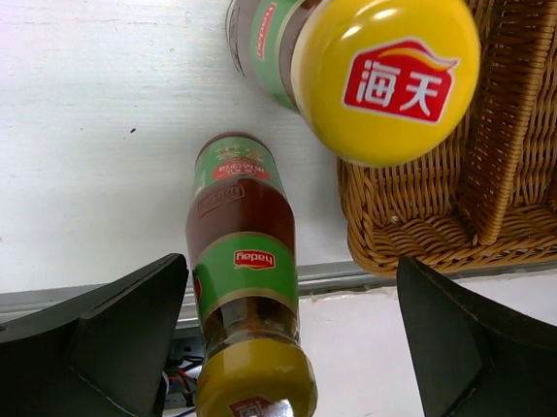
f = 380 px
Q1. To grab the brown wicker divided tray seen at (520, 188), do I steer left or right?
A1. right

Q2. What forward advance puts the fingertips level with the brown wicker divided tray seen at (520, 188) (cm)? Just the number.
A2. 14

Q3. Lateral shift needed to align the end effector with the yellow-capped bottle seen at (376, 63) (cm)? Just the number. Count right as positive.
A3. 2

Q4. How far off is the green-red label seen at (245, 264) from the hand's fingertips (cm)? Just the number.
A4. 2

